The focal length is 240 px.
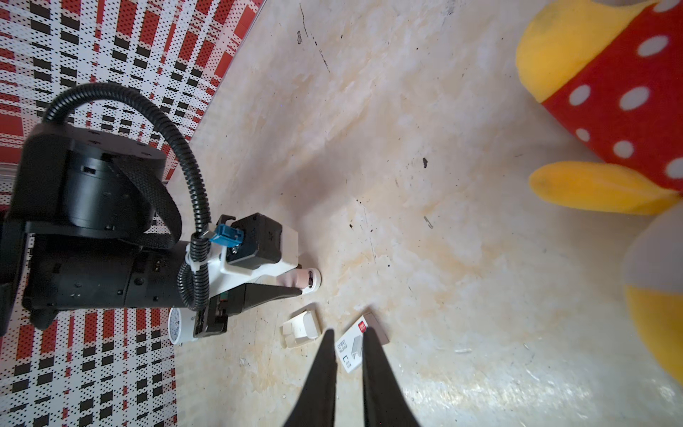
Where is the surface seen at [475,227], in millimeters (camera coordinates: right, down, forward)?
(103, 14, 189)

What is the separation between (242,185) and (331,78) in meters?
0.259

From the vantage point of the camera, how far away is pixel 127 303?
18.9 centimetres

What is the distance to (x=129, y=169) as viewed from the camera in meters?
0.163

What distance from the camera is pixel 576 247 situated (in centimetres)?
15.1

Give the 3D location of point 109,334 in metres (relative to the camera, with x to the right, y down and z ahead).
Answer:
(-0.644, 0.319, 0.647)

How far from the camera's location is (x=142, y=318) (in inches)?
27.77

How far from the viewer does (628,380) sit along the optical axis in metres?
0.134

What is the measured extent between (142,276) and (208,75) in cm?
58.1

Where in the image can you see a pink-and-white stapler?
(305, 280)

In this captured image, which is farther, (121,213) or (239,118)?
(239,118)

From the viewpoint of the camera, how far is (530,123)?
17.1cm

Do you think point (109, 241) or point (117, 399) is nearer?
point (109, 241)

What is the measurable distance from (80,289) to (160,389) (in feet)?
2.421

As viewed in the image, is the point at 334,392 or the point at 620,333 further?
the point at 620,333

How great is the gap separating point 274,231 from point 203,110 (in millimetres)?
671

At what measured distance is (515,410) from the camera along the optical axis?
0.548ft

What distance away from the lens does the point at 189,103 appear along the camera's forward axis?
2.140 feet
